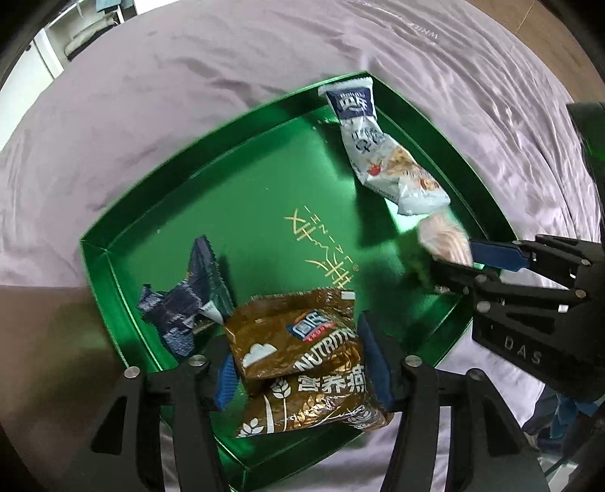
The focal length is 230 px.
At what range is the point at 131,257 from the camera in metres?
0.146

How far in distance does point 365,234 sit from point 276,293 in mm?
75

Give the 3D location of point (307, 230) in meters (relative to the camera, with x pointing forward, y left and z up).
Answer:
(0.161, -0.002, 0.017)

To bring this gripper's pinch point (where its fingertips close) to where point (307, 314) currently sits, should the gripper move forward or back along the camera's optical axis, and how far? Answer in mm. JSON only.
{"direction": "back", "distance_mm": 27}

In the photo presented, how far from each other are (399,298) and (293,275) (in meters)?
0.077

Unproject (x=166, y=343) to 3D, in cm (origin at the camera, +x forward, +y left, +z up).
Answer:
(11.3, 8.2, -5.2)

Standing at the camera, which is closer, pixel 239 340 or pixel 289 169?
pixel 239 340

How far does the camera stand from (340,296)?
124mm

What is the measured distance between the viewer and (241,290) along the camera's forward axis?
14.9 cm

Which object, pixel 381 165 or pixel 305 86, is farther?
pixel 305 86

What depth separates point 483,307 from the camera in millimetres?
75

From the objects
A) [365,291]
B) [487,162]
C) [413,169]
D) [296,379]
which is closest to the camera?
[296,379]

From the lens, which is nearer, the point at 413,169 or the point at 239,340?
the point at 239,340

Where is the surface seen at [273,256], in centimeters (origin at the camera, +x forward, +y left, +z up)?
(15.5, 2.1, -0.1)

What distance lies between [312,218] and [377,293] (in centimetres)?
7.0

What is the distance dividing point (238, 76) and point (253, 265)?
0.193 meters

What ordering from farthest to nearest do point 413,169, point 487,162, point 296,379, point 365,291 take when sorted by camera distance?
1. point 487,162
2. point 365,291
3. point 413,169
4. point 296,379

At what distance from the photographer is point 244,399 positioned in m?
0.131

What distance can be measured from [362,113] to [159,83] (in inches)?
9.11

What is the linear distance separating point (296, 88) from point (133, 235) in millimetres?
195

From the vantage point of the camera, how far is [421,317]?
0.152 metres

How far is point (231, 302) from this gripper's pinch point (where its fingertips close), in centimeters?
5.1

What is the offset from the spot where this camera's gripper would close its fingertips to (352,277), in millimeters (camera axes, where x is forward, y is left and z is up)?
(25, -33, 20)

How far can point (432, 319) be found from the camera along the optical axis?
15.2 centimetres

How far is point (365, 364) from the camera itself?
94mm

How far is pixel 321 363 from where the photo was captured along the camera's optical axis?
9.1 cm

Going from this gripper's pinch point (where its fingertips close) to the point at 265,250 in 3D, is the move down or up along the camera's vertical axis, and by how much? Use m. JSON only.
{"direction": "up", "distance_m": 0.038}
